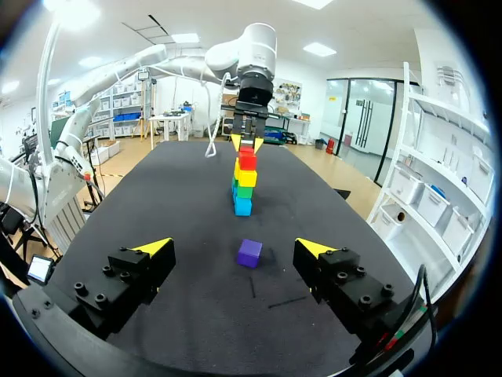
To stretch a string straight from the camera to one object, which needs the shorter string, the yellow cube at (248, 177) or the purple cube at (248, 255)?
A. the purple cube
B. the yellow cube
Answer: A
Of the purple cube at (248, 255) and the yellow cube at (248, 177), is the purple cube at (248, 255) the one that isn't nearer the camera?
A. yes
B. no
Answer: B
